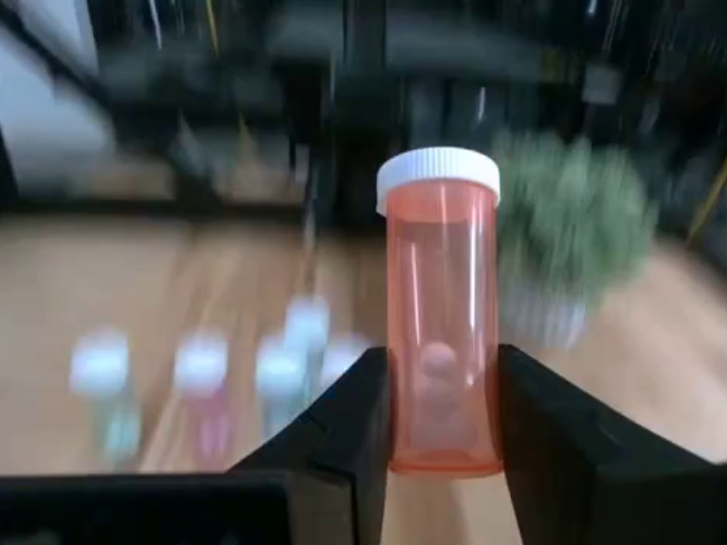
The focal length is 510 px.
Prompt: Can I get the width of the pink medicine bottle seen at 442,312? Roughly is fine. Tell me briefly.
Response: Somewhere near 22 mm.

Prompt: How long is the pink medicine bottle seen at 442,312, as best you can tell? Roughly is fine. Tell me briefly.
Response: About 64 mm, I think.

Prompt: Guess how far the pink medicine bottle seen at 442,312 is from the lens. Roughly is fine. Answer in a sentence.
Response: The pink medicine bottle seen at 442,312 sits about 99 mm away.

